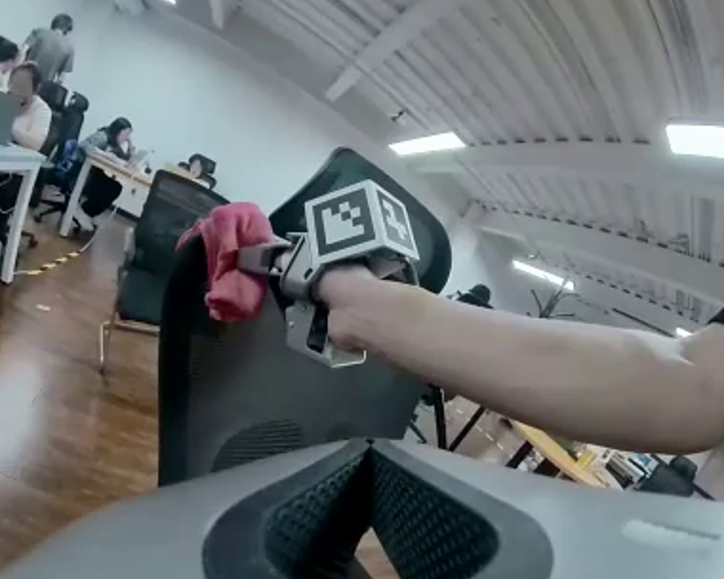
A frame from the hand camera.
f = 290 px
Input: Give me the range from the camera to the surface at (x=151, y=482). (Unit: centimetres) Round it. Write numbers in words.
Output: seventy-eight centimetres
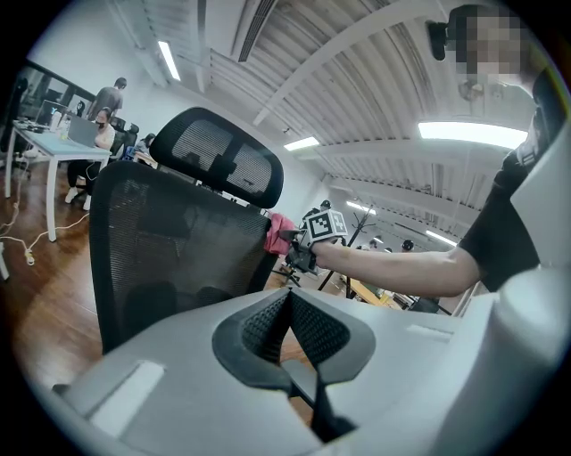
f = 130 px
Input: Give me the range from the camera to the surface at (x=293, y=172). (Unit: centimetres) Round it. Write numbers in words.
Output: four hundred thirteen centimetres
